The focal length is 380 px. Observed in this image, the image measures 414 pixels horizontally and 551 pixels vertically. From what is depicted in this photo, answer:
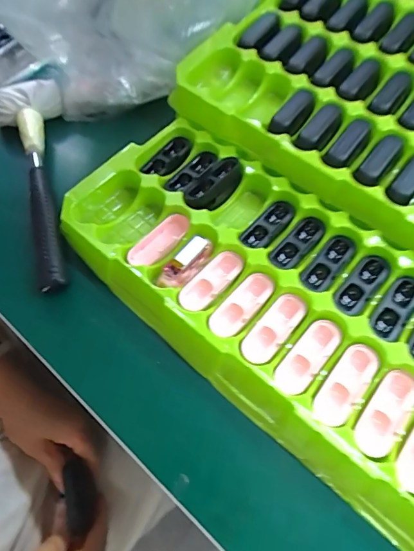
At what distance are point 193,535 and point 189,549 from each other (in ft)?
0.098

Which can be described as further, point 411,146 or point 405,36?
point 405,36

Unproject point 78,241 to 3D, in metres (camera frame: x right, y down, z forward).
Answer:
(-0.111, -0.029, 0.325)

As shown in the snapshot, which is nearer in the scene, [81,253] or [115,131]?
[81,253]

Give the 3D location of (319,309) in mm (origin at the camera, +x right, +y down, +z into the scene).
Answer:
(85, 26, 285)

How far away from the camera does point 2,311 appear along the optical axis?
313 millimetres

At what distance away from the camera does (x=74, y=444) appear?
15.31 inches

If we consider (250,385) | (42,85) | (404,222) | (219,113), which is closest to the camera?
(250,385)

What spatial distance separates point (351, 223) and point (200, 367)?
0.570ft

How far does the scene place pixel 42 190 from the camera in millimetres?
354

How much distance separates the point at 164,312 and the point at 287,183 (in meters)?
0.161

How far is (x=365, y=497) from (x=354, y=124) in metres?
0.296

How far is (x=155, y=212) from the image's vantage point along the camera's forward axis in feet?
1.176

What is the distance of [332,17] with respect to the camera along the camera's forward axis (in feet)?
1.284

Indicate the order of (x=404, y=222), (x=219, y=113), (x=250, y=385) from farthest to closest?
(x=219, y=113) → (x=404, y=222) → (x=250, y=385)

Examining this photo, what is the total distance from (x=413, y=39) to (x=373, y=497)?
0.425 metres

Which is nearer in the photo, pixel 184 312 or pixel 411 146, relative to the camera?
pixel 184 312

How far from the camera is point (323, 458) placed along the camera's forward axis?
24.5cm

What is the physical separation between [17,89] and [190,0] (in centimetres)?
19.7

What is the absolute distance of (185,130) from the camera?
37.7cm

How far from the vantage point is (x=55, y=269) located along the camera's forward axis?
316 mm

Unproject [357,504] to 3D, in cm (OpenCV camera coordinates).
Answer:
(9.6, 14.7, 24.1)

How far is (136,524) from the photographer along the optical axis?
44.7cm
